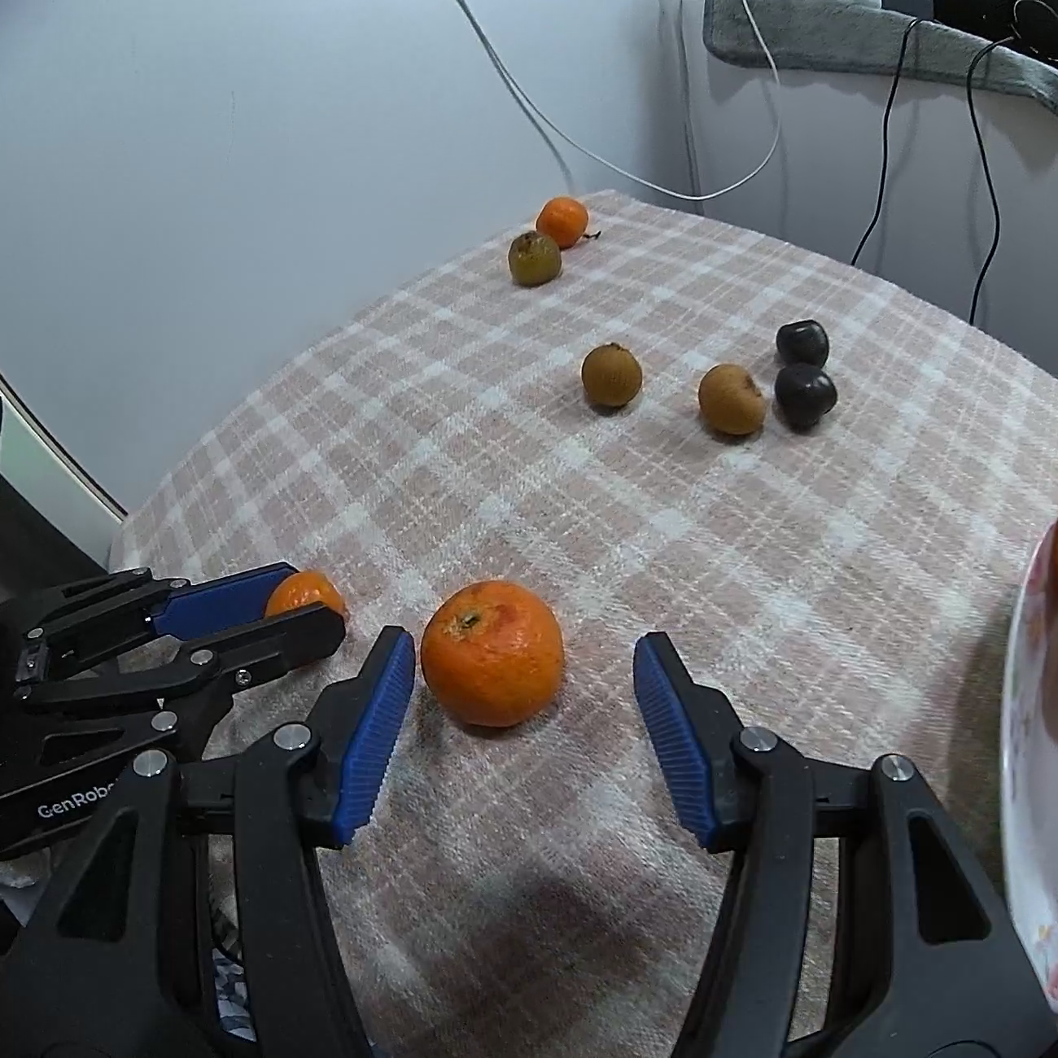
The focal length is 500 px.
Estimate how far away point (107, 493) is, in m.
0.256
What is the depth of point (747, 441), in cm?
17.8
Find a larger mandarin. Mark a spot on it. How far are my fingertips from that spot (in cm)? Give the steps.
Where the fingertips would meet: at (524, 653), depth ≈ 12.9 cm
Larger mandarin: at (491, 651), depth ≈ 11.8 cm
Ahead = object depth − fingertip depth = 11.8 − 12.9 = -1.1 cm
Right of the fingertips ≈ -0.8 cm
Down from the fingertips ≈ -0.4 cm
Total distance = √(ahead² + right² + down²) = √((-1.1)² + (-0.8)² + (-0.4)²) = 1.4 cm
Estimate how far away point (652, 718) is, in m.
0.101
